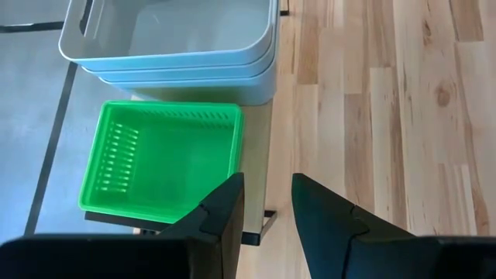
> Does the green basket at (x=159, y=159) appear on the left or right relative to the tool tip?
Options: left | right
left
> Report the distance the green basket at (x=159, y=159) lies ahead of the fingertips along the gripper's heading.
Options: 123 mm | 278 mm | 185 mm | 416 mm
185 mm
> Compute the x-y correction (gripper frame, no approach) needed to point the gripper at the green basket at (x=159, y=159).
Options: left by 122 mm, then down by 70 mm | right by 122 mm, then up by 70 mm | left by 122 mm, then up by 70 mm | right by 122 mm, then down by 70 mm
left by 122 mm, then down by 70 mm
